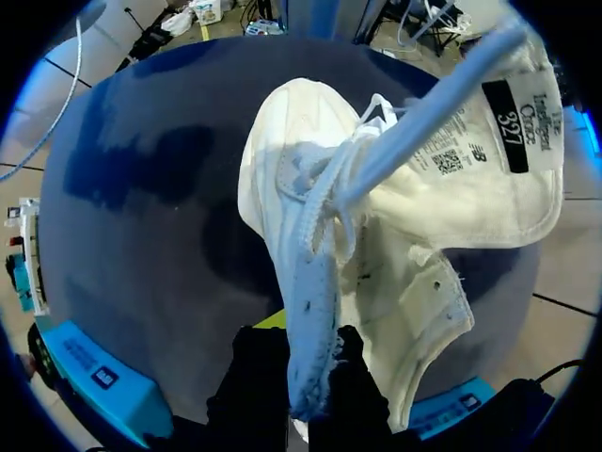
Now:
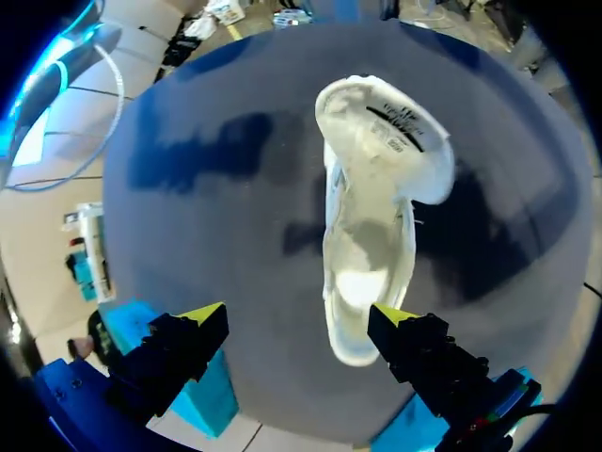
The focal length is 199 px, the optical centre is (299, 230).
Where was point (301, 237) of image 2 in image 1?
[233, 271]
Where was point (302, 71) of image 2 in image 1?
[258, 86]
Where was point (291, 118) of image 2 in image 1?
[235, 137]
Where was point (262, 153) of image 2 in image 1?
[199, 174]
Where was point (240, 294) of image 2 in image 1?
[170, 324]
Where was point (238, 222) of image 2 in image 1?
[167, 248]
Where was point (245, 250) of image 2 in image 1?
[173, 279]
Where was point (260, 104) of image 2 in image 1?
[205, 116]
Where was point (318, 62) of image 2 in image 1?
[277, 79]
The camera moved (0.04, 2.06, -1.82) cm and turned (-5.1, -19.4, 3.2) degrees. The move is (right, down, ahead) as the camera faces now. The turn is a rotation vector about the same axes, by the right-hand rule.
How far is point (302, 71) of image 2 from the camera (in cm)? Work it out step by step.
In image 1: (258, 86)
Lens distortion: too large to triangulate
Depth by eye ≈ 22.2 cm
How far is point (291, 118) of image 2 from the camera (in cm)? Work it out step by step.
In image 1: (235, 137)
Lens distortion: too large to triangulate
Depth by eye ≈ 23.8 cm
